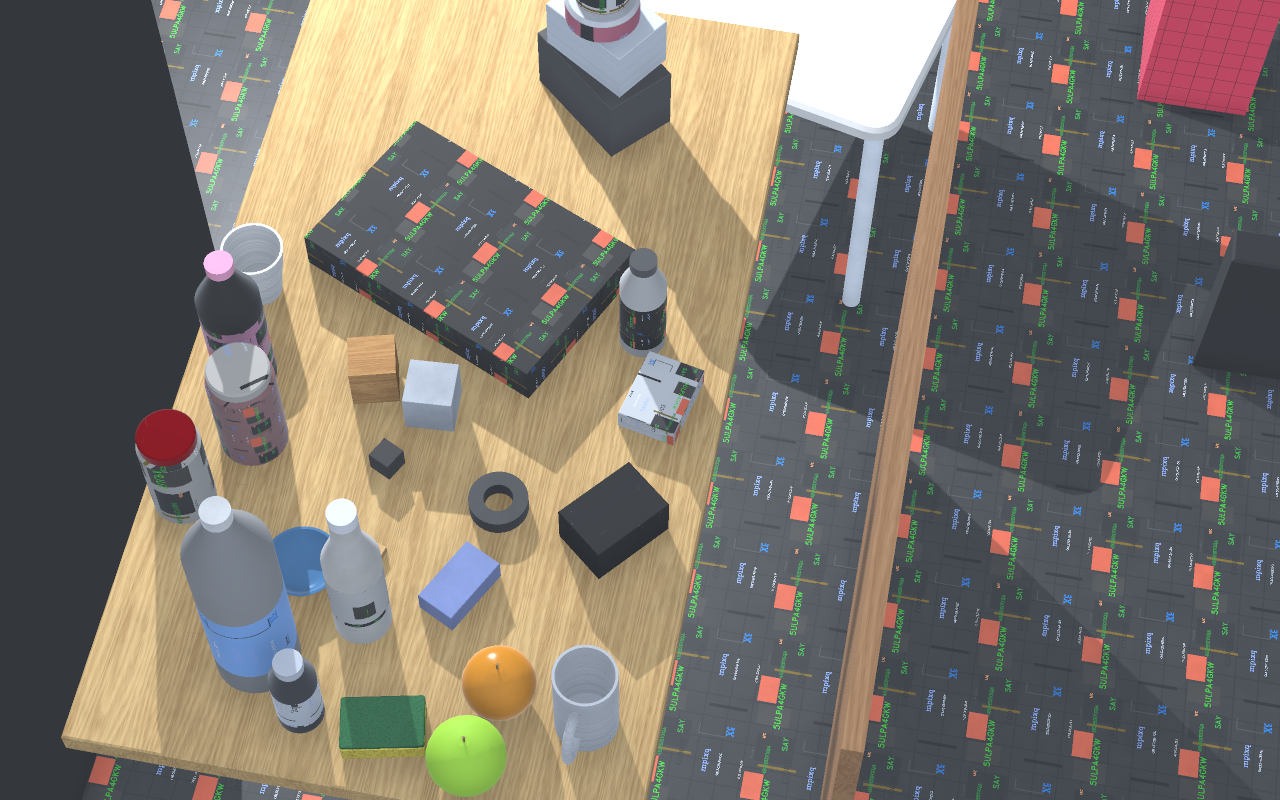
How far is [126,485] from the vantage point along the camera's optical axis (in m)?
3.373

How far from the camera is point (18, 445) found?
9.559 ft

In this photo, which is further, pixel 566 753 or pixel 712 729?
pixel 712 729

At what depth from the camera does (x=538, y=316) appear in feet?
8.715

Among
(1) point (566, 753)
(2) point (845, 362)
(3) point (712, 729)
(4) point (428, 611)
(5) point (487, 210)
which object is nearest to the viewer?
(1) point (566, 753)

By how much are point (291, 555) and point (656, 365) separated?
0.446m

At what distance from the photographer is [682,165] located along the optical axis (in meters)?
2.826

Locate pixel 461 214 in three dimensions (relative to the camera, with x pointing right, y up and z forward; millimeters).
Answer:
(-201, 209, 2726)

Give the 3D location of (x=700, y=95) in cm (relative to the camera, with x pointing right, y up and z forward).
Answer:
(7.2, 36.2, 287.9)

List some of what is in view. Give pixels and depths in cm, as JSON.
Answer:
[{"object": "box", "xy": [470, 257], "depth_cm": 269.6}, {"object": "bottle", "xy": [642, 304], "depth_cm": 259.8}]

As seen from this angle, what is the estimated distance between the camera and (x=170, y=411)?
8.168 feet

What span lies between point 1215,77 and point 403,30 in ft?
5.295

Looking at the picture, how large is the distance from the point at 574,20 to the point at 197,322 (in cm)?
110.9

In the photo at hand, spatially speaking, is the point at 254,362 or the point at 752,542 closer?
the point at 254,362

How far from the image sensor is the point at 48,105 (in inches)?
111.23

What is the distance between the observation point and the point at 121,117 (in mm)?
3092

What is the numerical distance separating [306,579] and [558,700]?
0.336 metres

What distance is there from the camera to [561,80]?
2831mm
